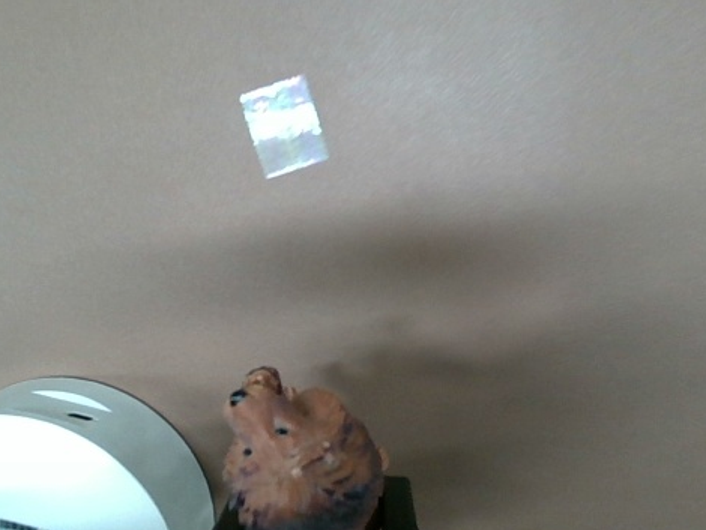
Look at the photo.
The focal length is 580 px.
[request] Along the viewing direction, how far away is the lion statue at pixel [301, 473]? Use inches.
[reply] 4.9
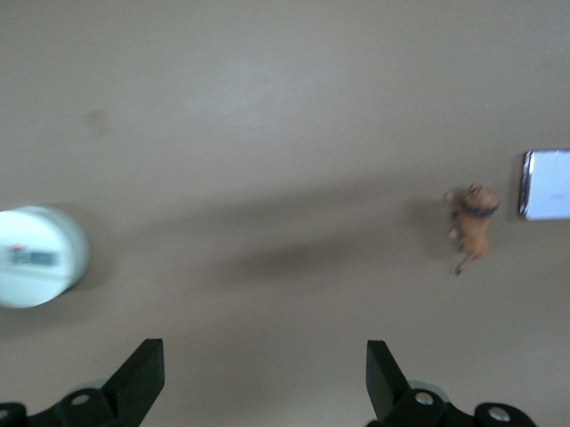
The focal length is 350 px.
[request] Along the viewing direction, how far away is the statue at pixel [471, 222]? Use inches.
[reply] 15.9
